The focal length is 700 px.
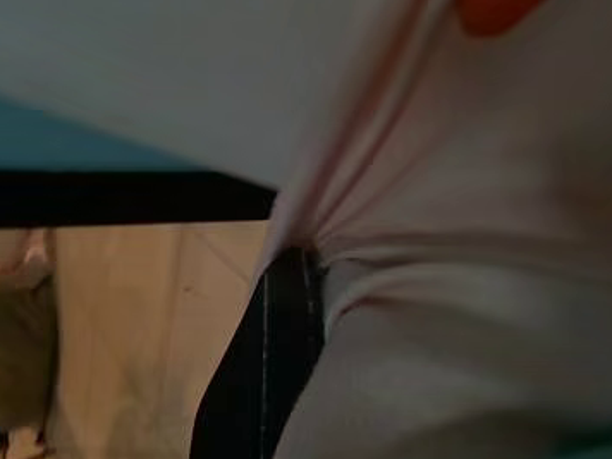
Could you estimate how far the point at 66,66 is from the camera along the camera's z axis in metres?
0.178

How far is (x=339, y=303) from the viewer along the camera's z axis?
0.270 feet

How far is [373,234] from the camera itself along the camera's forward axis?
0.294ft

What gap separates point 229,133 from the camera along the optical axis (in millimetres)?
193

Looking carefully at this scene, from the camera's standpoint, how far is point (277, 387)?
0.239 ft

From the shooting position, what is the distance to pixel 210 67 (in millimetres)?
186

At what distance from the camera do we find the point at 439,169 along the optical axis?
88mm

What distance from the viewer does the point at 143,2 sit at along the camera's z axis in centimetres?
17.7

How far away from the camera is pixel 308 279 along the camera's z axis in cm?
8.5
